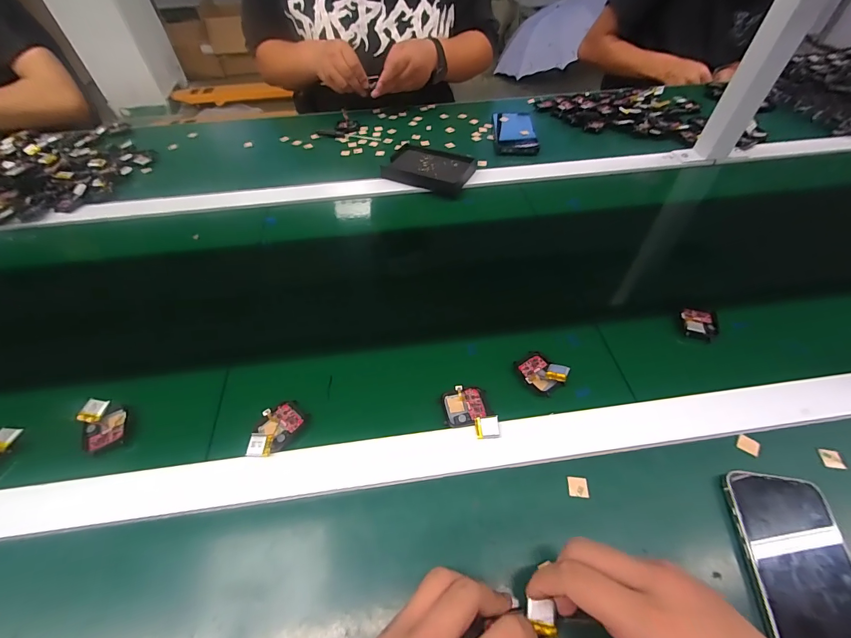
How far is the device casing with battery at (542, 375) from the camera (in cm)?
37.4
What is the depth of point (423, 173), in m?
0.61
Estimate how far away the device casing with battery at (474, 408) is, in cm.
34.9
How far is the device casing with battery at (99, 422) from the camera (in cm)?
34.8
